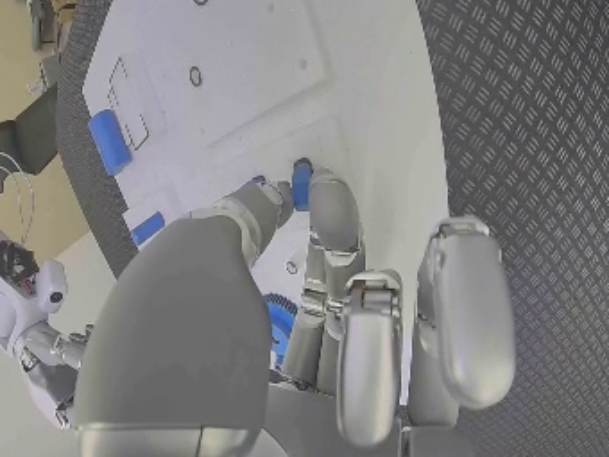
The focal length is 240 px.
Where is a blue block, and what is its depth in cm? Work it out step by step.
Location: (106, 131)
Endpoints: (99, 114), (121, 169)
Apparent size = sqrt((121 - 99)**2 + (169 - 114)**2) = 59 px
Actual size ~ 6.0 cm
Distance = focal length * actual size / apparent size = 240 * 6.0 / 59 = 24.4 cm
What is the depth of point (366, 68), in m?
0.10
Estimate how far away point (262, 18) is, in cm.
11.4
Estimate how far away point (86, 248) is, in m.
1.18
